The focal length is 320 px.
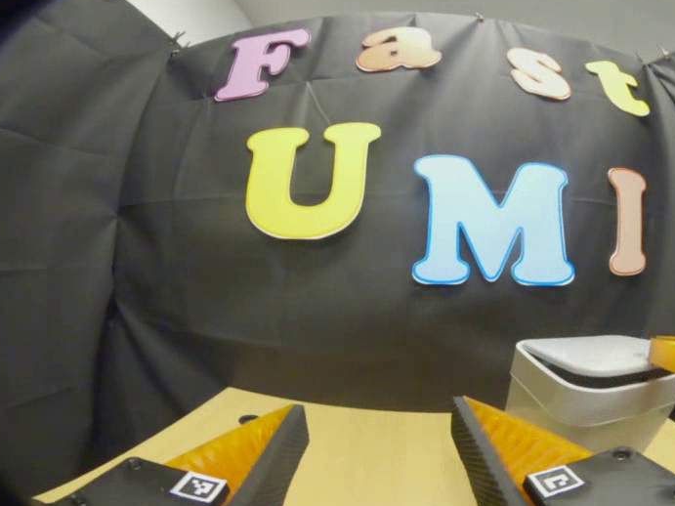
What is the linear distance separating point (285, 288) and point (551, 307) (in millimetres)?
693

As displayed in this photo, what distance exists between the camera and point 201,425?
23.31 inches

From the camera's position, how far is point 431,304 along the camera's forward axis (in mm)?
713

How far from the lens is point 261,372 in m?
0.80

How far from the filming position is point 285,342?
0.79m

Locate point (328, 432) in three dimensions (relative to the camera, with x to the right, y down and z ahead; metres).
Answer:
(-0.032, 0.473, 0.622)

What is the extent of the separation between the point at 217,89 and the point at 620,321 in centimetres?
156.4

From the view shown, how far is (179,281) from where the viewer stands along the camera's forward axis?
865mm

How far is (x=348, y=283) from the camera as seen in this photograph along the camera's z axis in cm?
76.4

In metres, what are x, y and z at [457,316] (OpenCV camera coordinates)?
(0.285, 0.170, 0.691)

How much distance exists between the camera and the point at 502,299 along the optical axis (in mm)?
673

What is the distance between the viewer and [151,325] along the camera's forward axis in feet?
2.90

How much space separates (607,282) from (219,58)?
62.25 inches

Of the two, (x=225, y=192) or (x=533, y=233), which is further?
(x=225, y=192)

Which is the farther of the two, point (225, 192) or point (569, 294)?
point (225, 192)

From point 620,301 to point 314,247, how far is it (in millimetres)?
897
